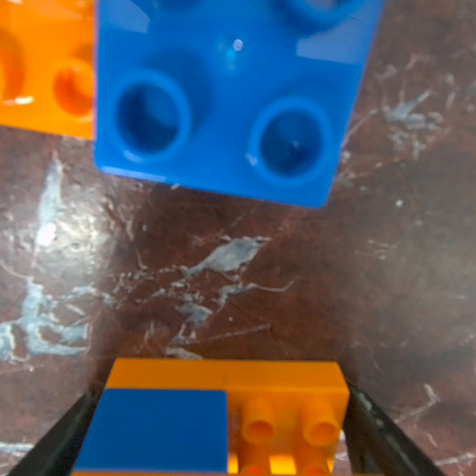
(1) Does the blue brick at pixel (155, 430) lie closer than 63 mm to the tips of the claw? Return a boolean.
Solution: true
